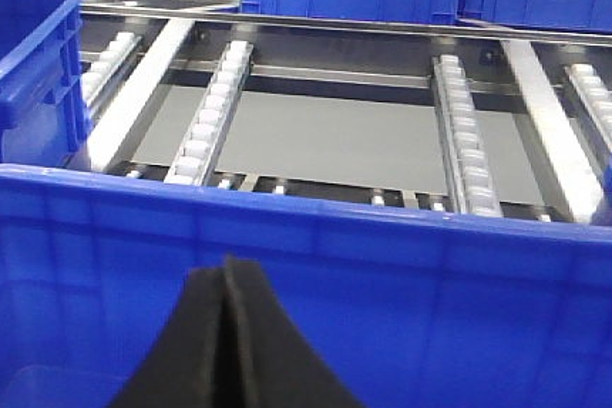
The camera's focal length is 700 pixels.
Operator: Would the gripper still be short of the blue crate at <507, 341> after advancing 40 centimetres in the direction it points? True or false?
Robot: false
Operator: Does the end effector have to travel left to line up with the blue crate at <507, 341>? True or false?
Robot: false
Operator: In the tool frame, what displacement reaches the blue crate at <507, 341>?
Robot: right 16.0 centimetres, down 17.5 centimetres, forward 22.0 centimetres
